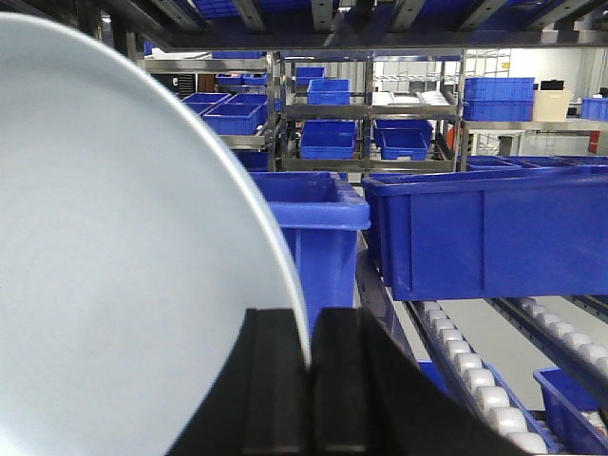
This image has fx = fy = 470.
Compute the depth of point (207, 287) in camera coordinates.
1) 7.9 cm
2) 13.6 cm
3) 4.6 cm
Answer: 2) 13.6 cm
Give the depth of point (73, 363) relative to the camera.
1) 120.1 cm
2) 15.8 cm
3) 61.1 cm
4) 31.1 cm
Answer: 2) 15.8 cm
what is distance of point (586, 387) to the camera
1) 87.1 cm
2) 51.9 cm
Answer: 2) 51.9 cm
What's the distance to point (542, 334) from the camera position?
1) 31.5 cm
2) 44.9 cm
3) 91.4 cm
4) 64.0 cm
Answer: 4) 64.0 cm
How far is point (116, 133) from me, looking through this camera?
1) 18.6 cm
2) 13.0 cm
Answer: 2) 13.0 cm
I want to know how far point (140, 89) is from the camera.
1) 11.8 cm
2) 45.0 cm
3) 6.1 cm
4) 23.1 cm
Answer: 1) 11.8 cm
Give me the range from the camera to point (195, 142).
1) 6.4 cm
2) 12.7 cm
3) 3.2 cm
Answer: 2) 12.7 cm
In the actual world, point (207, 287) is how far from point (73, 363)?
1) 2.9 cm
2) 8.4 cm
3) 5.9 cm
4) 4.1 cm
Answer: 3) 5.9 cm
